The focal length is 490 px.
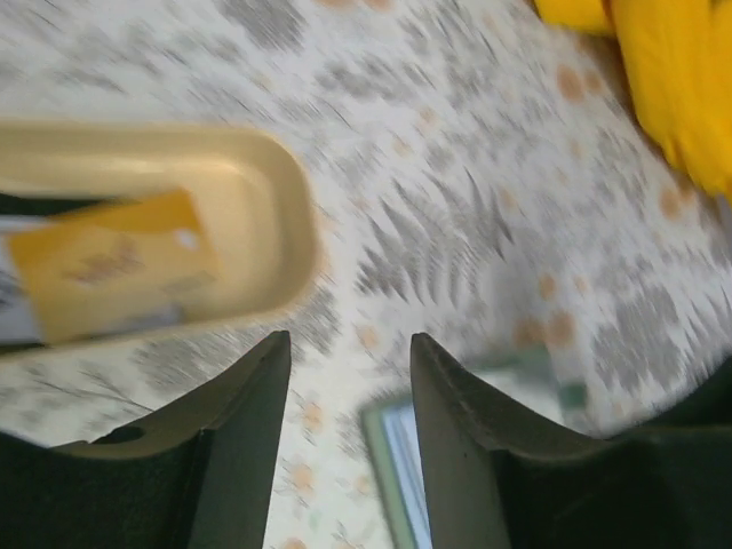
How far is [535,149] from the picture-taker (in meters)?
0.438

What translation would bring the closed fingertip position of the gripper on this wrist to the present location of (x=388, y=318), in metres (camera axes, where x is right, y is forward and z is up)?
(0.019, 0.183, -0.009)

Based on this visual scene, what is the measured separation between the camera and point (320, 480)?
28.9 cm

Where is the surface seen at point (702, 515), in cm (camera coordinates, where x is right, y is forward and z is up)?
(2.1, 3.0, -1.5)

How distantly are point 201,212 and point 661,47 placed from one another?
45.7cm

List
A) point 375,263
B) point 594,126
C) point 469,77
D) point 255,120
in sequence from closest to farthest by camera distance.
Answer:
point 255,120
point 375,263
point 469,77
point 594,126

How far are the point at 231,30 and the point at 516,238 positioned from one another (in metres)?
0.262

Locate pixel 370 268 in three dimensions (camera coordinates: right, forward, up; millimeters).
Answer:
(2, 330, 4)

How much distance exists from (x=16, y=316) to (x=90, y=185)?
7.4cm

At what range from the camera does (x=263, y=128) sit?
12.08 inches

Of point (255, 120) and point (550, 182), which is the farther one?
point (550, 182)

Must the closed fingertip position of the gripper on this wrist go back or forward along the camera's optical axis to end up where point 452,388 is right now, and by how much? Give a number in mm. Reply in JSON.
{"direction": "back", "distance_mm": 51}

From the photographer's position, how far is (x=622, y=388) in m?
0.448

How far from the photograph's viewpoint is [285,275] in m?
0.290

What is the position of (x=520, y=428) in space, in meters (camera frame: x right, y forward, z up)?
(0.025, 0.078, -0.024)

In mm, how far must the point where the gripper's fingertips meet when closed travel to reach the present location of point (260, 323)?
149

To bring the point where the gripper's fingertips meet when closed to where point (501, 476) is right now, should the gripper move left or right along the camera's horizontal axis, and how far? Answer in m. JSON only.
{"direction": "right", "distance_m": 0.020}

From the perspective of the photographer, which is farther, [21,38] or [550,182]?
[550,182]

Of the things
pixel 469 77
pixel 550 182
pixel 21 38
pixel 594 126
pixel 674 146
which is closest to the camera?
pixel 21 38

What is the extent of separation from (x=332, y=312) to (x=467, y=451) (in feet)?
0.793

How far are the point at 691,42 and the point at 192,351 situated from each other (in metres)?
0.534

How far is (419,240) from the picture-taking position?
35.5 cm

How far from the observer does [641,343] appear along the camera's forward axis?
0.474 metres

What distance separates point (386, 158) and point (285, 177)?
95 millimetres

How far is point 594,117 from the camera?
1.618ft

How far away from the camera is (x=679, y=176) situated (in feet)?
1.839

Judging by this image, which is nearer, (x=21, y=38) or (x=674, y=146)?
(x=21, y=38)
